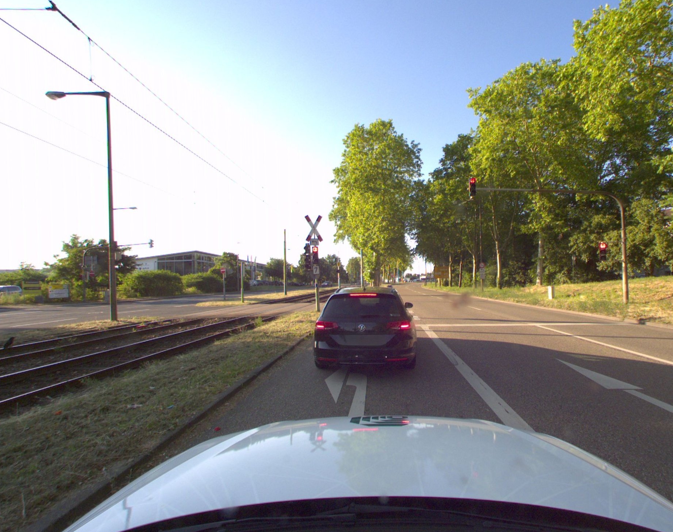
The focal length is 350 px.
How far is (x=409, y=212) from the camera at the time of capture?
1426 inches

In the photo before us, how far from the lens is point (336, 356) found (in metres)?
5.50

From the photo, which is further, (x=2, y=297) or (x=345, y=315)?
(x=2, y=297)

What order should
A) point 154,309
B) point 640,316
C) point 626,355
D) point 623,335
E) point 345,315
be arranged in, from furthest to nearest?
point 154,309 → point 640,316 → point 623,335 → point 626,355 → point 345,315

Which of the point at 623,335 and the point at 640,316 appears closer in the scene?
the point at 623,335

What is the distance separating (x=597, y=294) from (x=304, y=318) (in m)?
16.3

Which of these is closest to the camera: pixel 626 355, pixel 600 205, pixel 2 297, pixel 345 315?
pixel 345 315

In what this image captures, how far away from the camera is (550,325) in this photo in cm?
1105

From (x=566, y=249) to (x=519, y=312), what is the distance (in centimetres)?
2047

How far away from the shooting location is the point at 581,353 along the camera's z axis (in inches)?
261

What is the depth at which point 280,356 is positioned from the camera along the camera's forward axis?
708cm

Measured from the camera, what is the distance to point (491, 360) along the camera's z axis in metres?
6.38

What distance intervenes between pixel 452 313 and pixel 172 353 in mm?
11969

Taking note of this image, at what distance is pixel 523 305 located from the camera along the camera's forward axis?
2068 centimetres

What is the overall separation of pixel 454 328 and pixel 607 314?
7.63 meters

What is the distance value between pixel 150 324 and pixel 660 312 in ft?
64.7

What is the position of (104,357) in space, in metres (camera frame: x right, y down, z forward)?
(-5.22, 2.08, 8.62)

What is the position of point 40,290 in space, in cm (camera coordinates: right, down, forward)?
(-2759, 239, 3660)

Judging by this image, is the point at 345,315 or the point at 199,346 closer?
the point at 345,315

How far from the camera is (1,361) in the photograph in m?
8.46

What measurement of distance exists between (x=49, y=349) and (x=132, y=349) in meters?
1.92

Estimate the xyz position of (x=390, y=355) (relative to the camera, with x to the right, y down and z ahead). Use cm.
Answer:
(86, 136, 536)

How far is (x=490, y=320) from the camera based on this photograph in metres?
12.8
